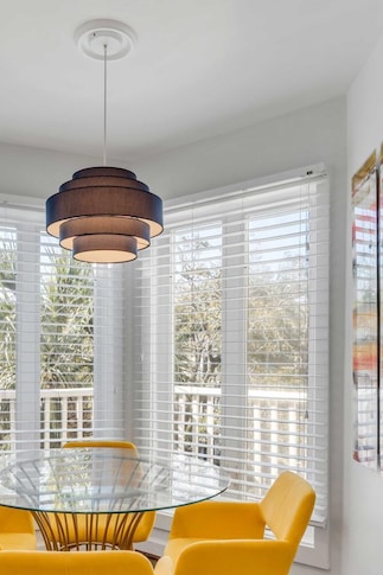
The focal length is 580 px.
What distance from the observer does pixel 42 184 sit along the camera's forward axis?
151 inches

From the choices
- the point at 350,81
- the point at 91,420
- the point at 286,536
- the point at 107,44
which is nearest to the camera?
the point at 286,536

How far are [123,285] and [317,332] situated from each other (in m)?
1.42

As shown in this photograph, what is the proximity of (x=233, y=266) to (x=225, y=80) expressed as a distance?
39.3 inches

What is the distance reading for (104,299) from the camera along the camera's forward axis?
393 centimetres

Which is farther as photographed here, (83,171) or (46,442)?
(46,442)

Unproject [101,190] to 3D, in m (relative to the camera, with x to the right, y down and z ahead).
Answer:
(-0.35, -0.36, 2.25)

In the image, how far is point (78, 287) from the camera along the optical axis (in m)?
3.84

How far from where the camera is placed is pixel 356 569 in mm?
2722

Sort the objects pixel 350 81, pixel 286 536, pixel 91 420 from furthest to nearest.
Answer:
pixel 91 420, pixel 350 81, pixel 286 536

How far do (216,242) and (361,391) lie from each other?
134 cm

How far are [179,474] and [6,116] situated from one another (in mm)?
2211

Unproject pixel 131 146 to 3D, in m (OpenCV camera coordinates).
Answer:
(-0.40, -0.89, 3.92)

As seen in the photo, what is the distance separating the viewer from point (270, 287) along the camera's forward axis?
3376mm

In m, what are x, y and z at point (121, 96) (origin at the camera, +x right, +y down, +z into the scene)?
(-0.38, -0.97, 3.18)

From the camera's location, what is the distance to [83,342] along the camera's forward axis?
3.80 metres

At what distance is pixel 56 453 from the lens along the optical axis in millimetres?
2870

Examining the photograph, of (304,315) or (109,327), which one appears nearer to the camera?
(304,315)

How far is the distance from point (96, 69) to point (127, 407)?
2.08 meters

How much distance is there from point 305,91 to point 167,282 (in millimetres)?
1331

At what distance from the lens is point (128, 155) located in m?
4.07

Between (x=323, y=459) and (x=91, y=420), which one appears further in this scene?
(x=91, y=420)

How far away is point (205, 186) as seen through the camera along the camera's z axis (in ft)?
12.3
